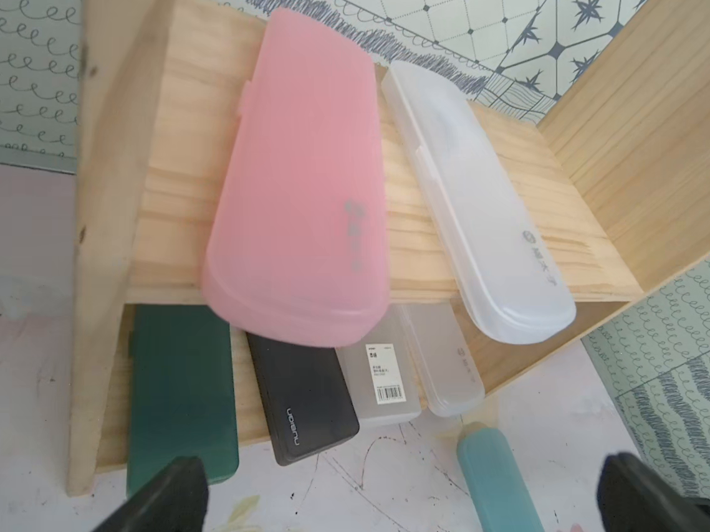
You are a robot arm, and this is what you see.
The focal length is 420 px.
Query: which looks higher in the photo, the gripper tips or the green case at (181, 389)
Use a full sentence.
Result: In the photo, the green case at (181, 389) appears higher than the gripper tips.
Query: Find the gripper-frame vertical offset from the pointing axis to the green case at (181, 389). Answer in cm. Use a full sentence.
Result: The TCP, moving up or down in the end effector's frame to center on the green case at (181, 389), needs to go 14.2 cm down.
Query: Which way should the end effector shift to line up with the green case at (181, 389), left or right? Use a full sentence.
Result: To bring the tool in line with the green case at (181, 389), nudge it left.
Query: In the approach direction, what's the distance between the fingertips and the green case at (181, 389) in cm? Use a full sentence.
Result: Moving straight along its axis, the tool tip reaches the level of the green case at (181, 389) after 16.7 cm.
